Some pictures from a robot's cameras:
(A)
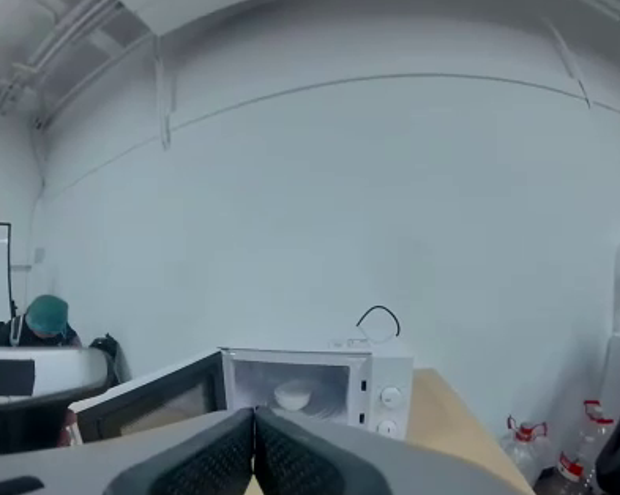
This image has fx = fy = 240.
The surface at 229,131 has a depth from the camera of 44.7 in.
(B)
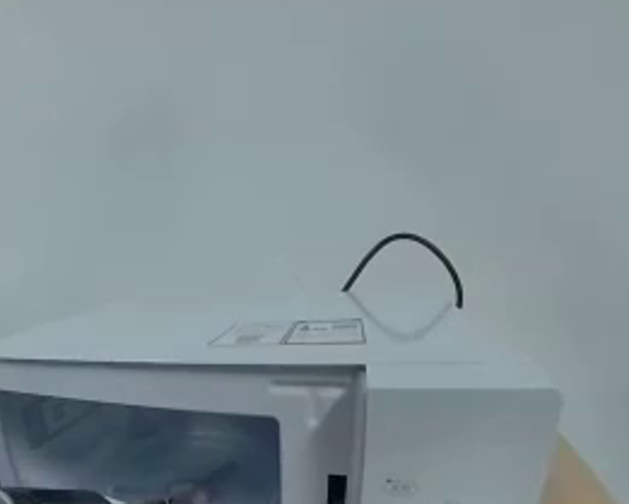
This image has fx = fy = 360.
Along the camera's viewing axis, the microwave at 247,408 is 6.8 in out.
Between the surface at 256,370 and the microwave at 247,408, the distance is 0.9 in.
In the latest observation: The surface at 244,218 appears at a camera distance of 28.3 in.
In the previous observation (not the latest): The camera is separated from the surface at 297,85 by 44.2 in.
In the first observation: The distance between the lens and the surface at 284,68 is 45.2 in.
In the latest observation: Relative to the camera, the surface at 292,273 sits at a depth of 28.2 in.
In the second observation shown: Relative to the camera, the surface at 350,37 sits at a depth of 27.4 in.
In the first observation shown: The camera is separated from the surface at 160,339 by 41.9 in.
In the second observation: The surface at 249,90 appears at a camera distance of 28.0 in.
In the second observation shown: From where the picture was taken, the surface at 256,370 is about 6.8 in away.
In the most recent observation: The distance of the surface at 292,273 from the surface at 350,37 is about 18.3 in.
